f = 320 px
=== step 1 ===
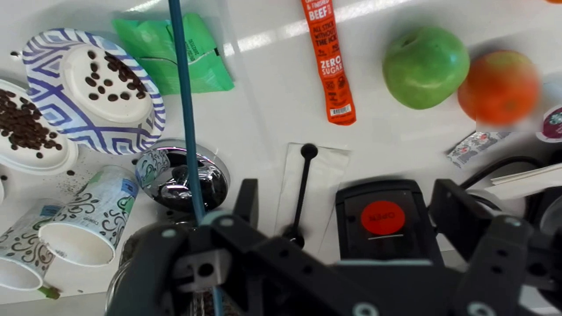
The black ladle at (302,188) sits 449 millimeters from the camera.
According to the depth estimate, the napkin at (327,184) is 451 millimeters from the camera.
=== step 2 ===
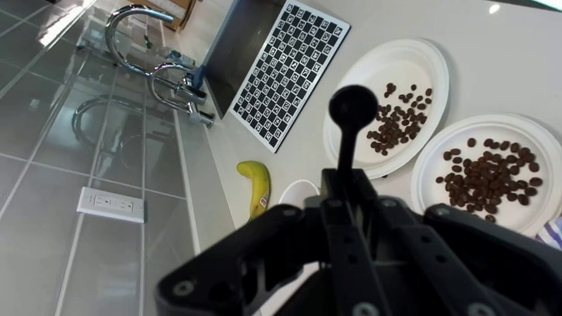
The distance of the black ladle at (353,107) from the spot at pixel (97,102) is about 959 millimeters.
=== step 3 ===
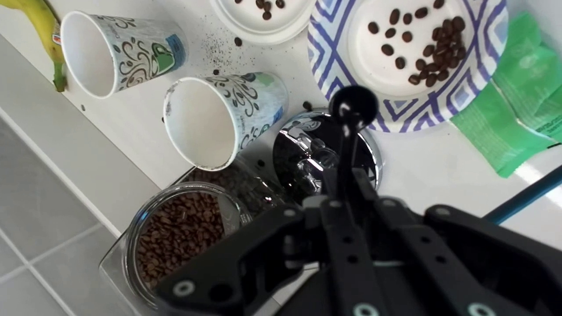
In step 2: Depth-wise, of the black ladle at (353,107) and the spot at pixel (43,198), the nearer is the black ladle at (353,107).
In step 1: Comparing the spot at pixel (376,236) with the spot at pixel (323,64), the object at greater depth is the spot at pixel (376,236).
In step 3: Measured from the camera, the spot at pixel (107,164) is 546 millimeters away.
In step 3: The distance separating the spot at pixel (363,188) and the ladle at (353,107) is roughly 36 millimeters.
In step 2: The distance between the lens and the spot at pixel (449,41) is 431 millimeters.
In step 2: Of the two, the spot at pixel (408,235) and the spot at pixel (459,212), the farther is the spot at pixel (459,212).
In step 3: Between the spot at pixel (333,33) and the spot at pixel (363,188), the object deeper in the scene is the spot at pixel (333,33).
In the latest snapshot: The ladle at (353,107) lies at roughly 141 millimeters from the camera.
